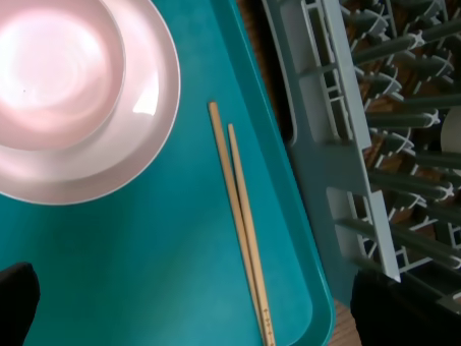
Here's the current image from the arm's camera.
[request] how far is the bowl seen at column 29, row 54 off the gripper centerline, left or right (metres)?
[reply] Roughly 0.127 metres to the left.
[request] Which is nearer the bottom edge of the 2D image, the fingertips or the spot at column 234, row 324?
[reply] The spot at column 234, row 324 is closer to the bottom edge than the fingertips.
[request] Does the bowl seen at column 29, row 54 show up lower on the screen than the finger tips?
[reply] No.
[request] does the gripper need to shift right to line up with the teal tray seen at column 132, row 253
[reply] no
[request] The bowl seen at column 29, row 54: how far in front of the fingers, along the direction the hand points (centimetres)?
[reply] Around 19.1 centimetres to go.
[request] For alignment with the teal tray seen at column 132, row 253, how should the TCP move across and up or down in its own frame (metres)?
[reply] You'd move 0.055 metres to the left and 0.124 metres down.
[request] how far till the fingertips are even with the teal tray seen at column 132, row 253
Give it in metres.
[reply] Approximately 0.152 metres.
